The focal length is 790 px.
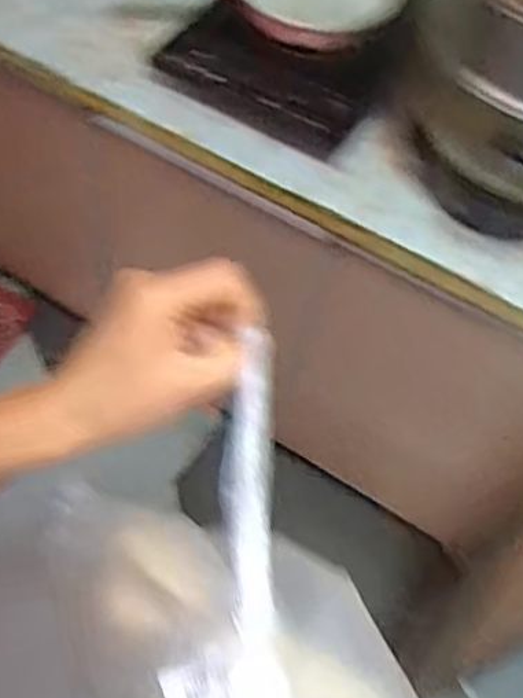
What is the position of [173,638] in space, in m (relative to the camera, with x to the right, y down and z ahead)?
(-0.038, 0.125, 0.343)

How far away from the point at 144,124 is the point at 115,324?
2.277ft

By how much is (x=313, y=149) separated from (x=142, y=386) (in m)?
0.727

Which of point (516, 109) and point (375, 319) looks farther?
point (375, 319)

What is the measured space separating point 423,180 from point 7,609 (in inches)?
36.59

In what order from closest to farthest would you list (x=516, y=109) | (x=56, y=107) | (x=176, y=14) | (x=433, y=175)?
(x=516, y=109), (x=433, y=175), (x=176, y=14), (x=56, y=107)

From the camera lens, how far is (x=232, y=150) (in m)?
1.051

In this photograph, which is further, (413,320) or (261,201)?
(413,320)

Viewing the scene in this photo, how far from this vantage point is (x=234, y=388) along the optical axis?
1.144ft

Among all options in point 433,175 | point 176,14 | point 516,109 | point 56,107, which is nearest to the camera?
point 516,109

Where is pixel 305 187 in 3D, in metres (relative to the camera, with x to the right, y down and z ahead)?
(0.056, -0.208, 1.012)

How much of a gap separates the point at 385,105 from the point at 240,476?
2.392 ft

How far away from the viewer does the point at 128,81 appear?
1031 mm

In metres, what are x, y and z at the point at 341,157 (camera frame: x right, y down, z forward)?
(0.101, -0.246, 1.008)

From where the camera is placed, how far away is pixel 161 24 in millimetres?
1074

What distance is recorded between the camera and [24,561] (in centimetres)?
128.0

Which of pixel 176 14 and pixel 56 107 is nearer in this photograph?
pixel 176 14

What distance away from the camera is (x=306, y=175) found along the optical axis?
1013 millimetres

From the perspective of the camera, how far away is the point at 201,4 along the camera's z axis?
1.029 m

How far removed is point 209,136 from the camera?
3.443 ft

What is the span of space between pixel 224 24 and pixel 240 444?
2.705 feet

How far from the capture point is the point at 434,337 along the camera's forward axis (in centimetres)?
120.5

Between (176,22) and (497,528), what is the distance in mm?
917
